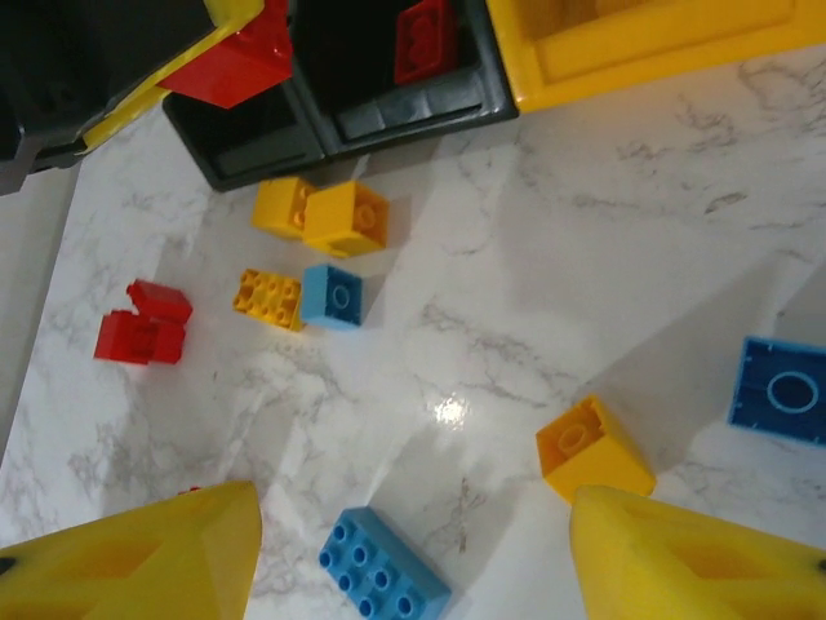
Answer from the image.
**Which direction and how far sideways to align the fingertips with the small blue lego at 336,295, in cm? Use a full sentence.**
The TCP must translate sideways to align with the small blue lego at 336,295, by 4.8 cm left.

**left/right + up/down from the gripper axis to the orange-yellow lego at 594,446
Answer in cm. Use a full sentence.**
The alignment correction needed for the orange-yellow lego at 594,446 in the gripper frame is 6.5 cm right and 4.9 cm down.

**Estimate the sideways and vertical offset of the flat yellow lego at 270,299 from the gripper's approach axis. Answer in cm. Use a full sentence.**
The alignment correction needed for the flat yellow lego at 270,299 in the tool frame is 9.5 cm left and 5.6 cm down.

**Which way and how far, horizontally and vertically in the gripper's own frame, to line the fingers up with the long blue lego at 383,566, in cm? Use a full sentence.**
To center the long blue lego at 383,566 on the tool axis, the gripper moves 1.5 cm left and 13.4 cm down.

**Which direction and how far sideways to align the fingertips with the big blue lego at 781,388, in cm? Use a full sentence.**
The TCP must translate sideways to align with the big blue lego at 781,388, by 12.1 cm right.

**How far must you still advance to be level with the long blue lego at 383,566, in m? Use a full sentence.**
Along the tool axis, the long blue lego at 383,566 sits beyond the tool tip by 0.096 m.

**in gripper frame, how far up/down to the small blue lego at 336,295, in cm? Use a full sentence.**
The gripper's vertical error to the small blue lego at 336,295, expressed in its own frame, is 4.3 cm down.

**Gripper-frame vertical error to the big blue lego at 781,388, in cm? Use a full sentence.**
The up/down offset of the big blue lego at 781,388 from the tool axis, in the gripper's frame, is 2.0 cm down.

